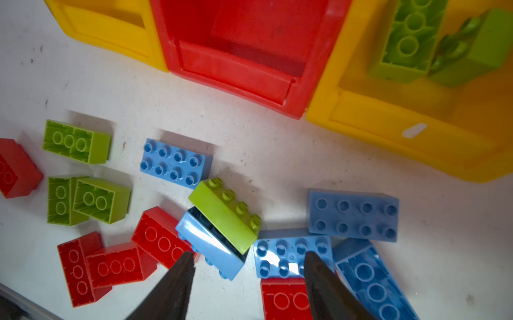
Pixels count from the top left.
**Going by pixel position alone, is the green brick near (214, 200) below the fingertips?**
no

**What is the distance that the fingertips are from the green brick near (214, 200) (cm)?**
~6.3 cm

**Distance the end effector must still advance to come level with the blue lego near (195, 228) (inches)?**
~2.0 in

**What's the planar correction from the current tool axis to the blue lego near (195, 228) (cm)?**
4.3 cm left, 3.1 cm down

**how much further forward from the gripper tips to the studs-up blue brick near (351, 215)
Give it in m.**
~0.043 m

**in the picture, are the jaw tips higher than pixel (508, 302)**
yes

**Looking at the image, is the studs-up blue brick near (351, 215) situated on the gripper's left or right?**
right

